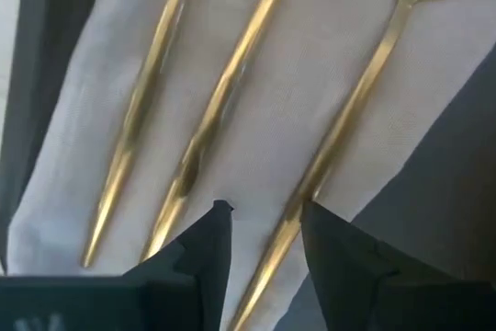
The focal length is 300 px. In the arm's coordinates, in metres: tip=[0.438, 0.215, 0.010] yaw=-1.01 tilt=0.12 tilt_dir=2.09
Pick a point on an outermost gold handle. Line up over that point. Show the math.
Outermost gold handle: pixel (288, 225)
Spot straight below the gripper: (269, 212)
Gap right in the image ≈ 0.008 m
Gap up in the image ≈ -0.005 m
Image right, in the arm's axes = (cos(yaw), sin(yaw)) = (cos(-1.01), sin(-1.01)) = (0.532, -0.847)
Image up, in the arm's axes = (-sin(yaw), cos(yaw)) = (0.847, 0.532)
Move = gap right · image right + gap up · image up = 0.008 · (0.532, -0.847) + (-0.005) · (0.847, 0.532) = (0.000, -0.009) m
New position = tip + move = (0.438, 0.215) + (0.000, -0.009) = (0.438, 0.206) m
Distance to move = √(0.000² + (-0.009)²) = 0.009 m
Lined up already (within 0.02 m)? 0.009 < 0.02, so yes
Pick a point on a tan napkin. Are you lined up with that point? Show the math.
Tan napkin: pixel (250, 101)
Spot straight below the gripper: (269, 212)
Gap right in the image ≈ -0.008 m
Gap up in the image ≈ 0.040 m
Image right, in the arm's axes = (cos(yaw), sin(yaw)) = (cos(-1.01), sin(-1.01)) = (0.532, -0.847)
Image up, in the arm's axes = (-sin(yaw), cos(yaw)) = (0.847, 0.532)
Move = gap right · image right + gap up · image up = -0.008 · (0.532, -0.847) + 0.040 · (0.847, 0.532) = (0.030, 0.028) m
New position = tip + move = (0.438, 0.215) + (0.030, 0.028) = (0.468, 0.243) m
Distance to move = √(0.030² + 0.028²) = 0.041 m
Lined up (within 0.02 m)? 0.041 ≥ 0.02, so no
